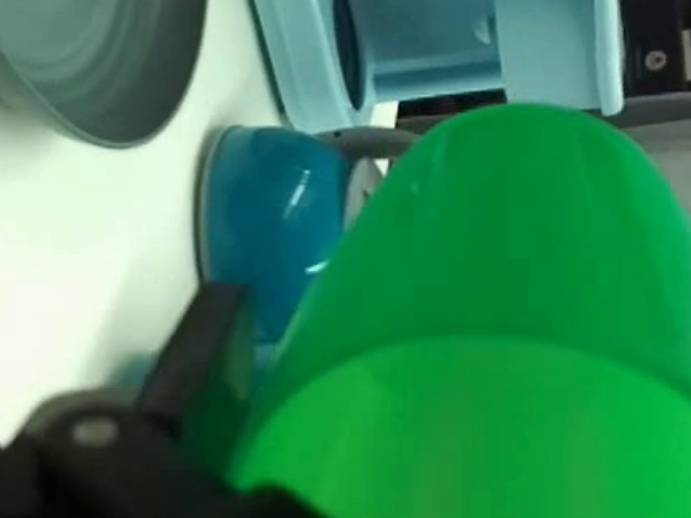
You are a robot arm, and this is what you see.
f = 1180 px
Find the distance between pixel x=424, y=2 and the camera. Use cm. 78.2 cm
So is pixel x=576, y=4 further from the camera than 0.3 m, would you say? Yes
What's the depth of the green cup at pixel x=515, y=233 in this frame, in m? 0.158 m
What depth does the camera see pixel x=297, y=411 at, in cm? 14.4 cm
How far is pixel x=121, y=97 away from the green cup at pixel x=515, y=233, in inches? 12.2 in
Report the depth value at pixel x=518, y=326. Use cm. 14.2 cm
